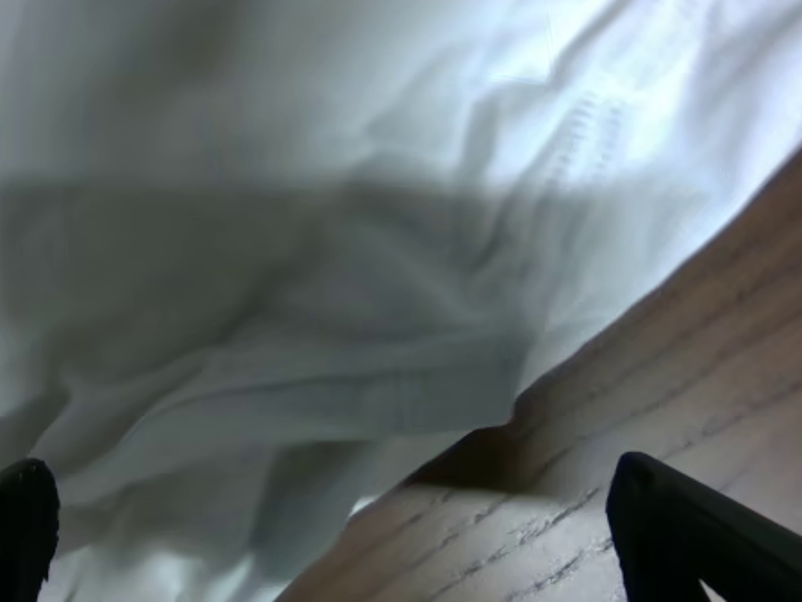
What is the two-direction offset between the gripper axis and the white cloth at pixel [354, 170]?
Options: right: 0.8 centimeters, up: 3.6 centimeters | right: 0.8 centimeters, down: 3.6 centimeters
right: 0.8 centimeters, up: 3.6 centimeters
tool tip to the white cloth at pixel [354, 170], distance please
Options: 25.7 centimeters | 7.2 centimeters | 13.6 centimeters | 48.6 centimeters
7.2 centimeters
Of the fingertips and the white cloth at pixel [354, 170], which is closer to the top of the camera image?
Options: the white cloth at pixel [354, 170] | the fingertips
the white cloth at pixel [354, 170]
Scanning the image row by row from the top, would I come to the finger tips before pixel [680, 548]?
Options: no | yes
yes
